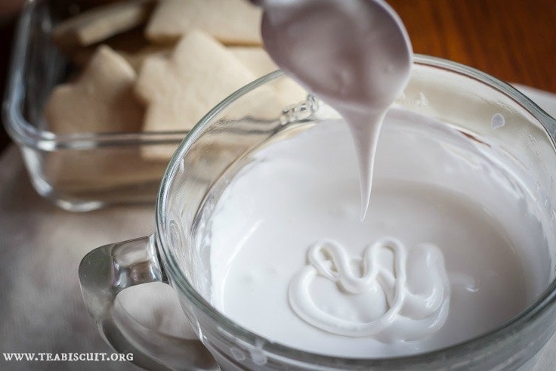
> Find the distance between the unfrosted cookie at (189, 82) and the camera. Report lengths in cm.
62.9
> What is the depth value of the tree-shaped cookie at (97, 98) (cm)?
64.5
